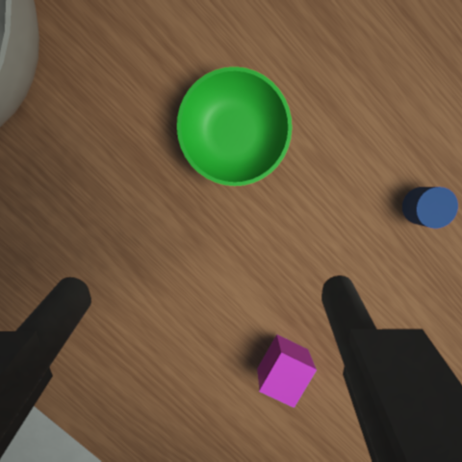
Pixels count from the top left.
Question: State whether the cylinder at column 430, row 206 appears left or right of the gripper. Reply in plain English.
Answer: With respect to the fingers, the cylinder at column 430, row 206 is located on the right.

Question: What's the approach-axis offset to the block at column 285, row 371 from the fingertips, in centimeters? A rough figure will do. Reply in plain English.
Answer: The axial distance from the jaws to the block at column 285, row 371 is 8 cm.

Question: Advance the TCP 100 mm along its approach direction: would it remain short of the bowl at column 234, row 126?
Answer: yep

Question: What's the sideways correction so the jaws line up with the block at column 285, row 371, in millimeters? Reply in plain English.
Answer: Lining my fingers up with the block at column 285, row 371 takes a sideways move of 52 mm to the right.

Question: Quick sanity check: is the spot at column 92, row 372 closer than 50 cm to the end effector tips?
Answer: yep

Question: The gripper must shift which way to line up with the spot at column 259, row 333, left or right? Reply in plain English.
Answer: The lateral correction needed for the spot at column 259, row 333 is to the right.

